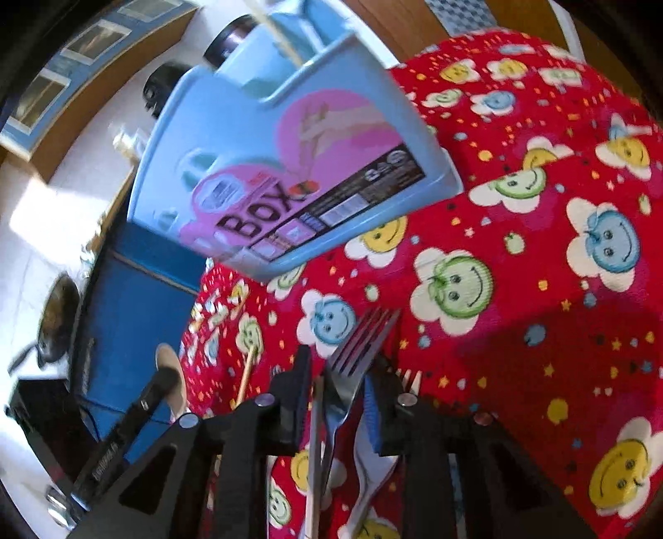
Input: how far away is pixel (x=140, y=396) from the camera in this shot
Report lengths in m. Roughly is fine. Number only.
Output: 0.14
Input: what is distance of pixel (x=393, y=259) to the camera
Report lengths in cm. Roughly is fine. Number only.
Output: 12
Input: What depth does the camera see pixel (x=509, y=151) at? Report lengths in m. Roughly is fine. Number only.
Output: 0.11
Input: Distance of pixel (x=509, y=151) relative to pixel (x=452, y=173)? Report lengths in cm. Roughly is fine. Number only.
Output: 4
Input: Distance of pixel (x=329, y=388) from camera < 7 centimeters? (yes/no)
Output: no
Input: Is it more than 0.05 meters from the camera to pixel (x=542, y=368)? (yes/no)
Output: yes
